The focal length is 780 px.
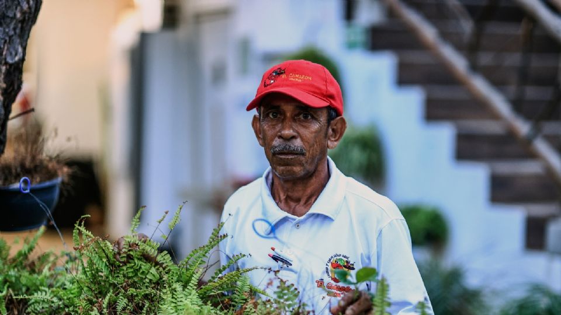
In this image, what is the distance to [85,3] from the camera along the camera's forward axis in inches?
457

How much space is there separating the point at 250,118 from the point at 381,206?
4.92 m

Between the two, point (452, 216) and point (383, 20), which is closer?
point (452, 216)

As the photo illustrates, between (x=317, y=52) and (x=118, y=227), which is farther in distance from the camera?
(x=118, y=227)

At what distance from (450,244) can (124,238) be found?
3.53 meters

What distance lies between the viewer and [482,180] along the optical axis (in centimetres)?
491

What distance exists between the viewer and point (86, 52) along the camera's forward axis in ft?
39.2

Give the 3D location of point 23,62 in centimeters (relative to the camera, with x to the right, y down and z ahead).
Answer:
(-81, -30, 247)

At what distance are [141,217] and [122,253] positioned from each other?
7.22 meters

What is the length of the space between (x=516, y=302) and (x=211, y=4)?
4.82m

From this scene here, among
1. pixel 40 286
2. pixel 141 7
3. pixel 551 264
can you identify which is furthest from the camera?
pixel 141 7

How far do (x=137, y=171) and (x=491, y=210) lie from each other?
522 cm

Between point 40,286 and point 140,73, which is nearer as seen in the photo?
point 40,286

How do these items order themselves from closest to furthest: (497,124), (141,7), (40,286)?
(40,286)
(497,124)
(141,7)

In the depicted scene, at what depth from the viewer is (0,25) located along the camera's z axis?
2377mm

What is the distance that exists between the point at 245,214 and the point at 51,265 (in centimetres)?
70

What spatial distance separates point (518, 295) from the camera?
15.0 feet

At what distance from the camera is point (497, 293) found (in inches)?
185

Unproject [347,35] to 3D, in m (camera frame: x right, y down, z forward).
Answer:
(0.52, -0.95, 6.06)

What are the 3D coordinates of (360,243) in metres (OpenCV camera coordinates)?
(0.22, 0.24, 2.17)

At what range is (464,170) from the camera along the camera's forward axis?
5.05 meters

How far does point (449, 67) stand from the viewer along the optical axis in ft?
15.9

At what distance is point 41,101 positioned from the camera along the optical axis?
39.4 feet
